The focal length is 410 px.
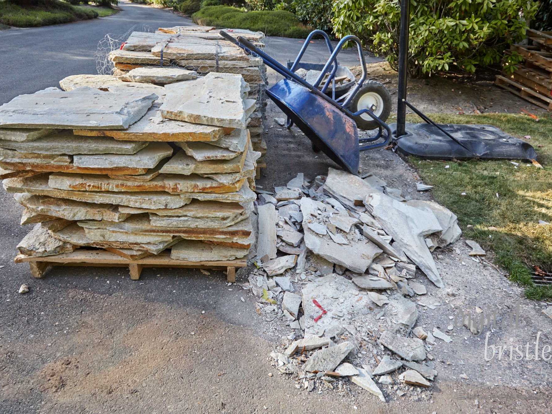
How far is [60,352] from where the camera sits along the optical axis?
2.65 metres

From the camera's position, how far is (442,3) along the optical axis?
7754 millimetres

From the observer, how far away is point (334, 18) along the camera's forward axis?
8.93m

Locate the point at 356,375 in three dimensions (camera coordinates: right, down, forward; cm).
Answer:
(51, 107, 260)

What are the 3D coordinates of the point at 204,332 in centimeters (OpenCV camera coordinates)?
(-51, 89, 288)

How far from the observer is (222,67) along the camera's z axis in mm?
4688

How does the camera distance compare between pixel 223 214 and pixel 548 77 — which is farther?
pixel 548 77

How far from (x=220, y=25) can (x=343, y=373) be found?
53.5 feet

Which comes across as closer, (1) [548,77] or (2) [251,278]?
(2) [251,278]

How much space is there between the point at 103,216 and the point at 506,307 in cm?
323

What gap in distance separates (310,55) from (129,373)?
11.4m

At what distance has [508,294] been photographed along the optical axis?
3.40 metres

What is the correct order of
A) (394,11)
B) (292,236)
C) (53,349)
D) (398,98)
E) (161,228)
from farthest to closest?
(394,11), (398,98), (292,236), (161,228), (53,349)

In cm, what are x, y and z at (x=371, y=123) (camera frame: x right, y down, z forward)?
(149, -131, 642)

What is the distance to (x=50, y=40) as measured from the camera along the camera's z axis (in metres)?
12.7

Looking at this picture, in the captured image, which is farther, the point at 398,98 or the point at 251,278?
the point at 398,98

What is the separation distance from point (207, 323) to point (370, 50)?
28.0 ft

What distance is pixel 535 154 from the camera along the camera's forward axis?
581 cm

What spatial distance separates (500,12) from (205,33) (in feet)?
17.4

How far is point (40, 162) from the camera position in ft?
9.57

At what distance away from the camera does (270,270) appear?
11.3ft

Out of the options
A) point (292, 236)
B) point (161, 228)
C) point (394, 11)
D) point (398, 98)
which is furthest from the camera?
point (394, 11)

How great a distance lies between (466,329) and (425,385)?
28.4 inches
